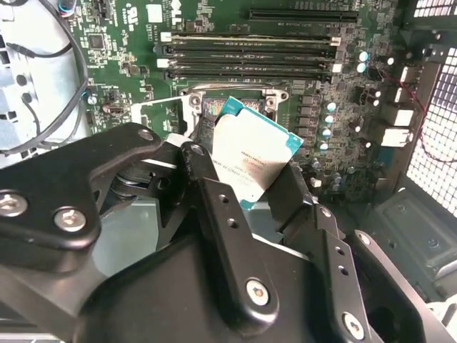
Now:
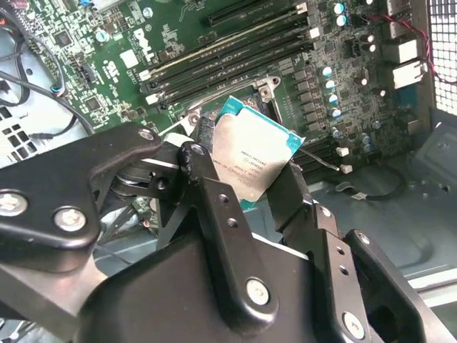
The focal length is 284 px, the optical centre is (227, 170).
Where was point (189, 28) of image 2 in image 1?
[227, 11]
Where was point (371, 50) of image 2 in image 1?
[374, 104]
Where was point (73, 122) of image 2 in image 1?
[65, 50]
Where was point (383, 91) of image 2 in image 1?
[369, 144]
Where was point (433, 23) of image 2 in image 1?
[432, 104]
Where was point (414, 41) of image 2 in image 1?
[411, 112]
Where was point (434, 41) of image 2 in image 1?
[427, 119]
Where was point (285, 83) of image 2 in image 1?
[291, 102]
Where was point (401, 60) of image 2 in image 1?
[395, 123]
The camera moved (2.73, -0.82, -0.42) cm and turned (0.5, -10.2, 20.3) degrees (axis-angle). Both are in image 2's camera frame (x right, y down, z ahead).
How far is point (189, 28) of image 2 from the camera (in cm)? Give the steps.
Same point in image 1: (227, 11)
Lens distortion: small
With the camera's turn undone = (227, 11) rotated by (-0.5, 10.2, -20.3) degrees = (222, 15)
Parallax in x = 222 - 189 = 33 px
Pixels from centre = 222 - 227 = -5 px
Depth = (focal length * move right - pixels from centre * move ahead) / parallax = (284 * 2.73 - (-5) * (-0.42)) / 33 = (775.32 - 2.1) / 33 = 773.22 / 33 = 23.4 cm
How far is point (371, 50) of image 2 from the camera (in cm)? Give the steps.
Same point in image 1: (374, 104)
Lens distortion: small
With the camera's turn undone = (374, 104) rotated by (-0.5, 10.2, -20.3) degrees = (407, 38)
Parallax in x = 407 - 371 = 36 px
Pixels from centre = 407 - 227 = 180 px
Depth = (focal length * move right - pixels from centre * move ahead) / parallax = (284 * 2.73 - 180 * (-0.42)) / 36 = (775.32 - (-75.6)) / 36 = 850.92 / 36 = 23.6 cm
